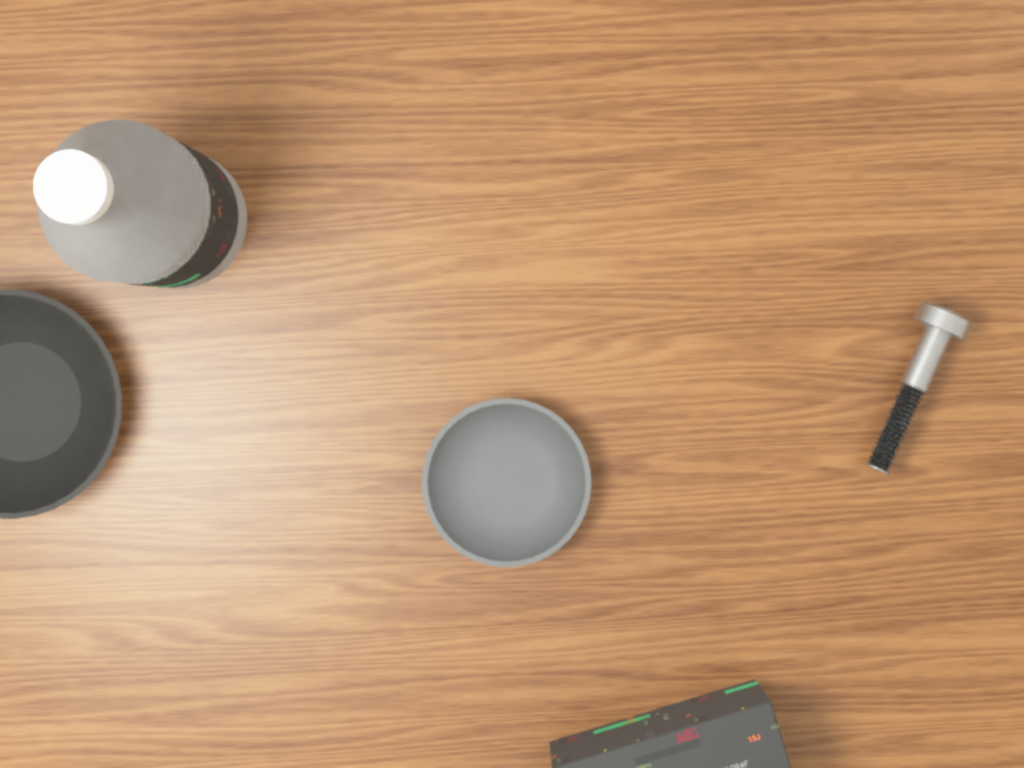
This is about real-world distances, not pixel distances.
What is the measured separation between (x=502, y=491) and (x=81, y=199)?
0.373 meters

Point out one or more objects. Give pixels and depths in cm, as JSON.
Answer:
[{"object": "bolt", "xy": [918, 377], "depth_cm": 120.0}]

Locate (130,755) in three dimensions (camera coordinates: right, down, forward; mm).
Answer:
(-211, 205, 1228)

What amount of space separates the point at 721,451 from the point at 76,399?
35.5 centimetres

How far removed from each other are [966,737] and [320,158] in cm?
47.8

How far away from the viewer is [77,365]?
1.214 metres

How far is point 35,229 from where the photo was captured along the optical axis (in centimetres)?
121.9

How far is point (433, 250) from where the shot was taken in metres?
1.220

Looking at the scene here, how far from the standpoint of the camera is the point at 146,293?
1.221 m

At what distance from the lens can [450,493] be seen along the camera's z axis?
1.217 meters

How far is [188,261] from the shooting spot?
3.519ft

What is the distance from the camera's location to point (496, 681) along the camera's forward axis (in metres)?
1.227

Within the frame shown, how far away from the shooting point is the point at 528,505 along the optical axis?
1220 millimetres

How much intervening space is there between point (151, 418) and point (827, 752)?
1.365ft

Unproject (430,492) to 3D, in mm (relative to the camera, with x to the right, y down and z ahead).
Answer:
(-44, 59, 1204)
